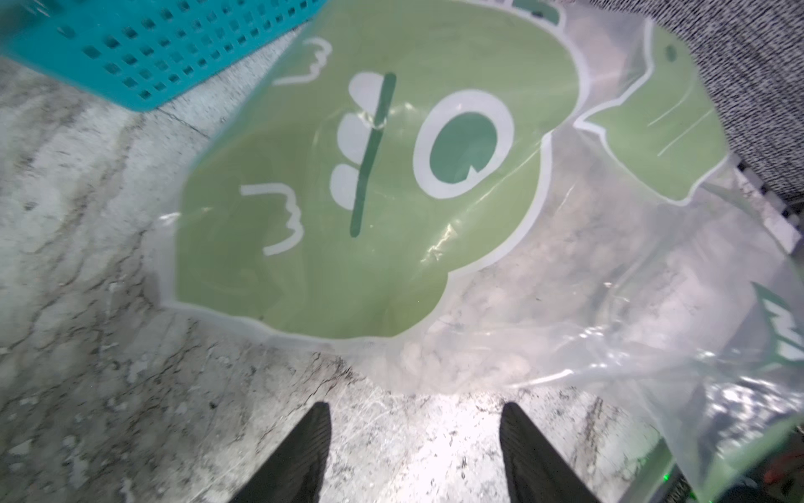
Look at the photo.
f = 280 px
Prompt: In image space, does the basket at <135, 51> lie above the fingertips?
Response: yes

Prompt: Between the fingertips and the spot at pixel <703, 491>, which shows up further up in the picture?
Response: the fingertips

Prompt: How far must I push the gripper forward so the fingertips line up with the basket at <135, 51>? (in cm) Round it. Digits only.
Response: 13

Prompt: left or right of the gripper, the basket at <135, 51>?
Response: left

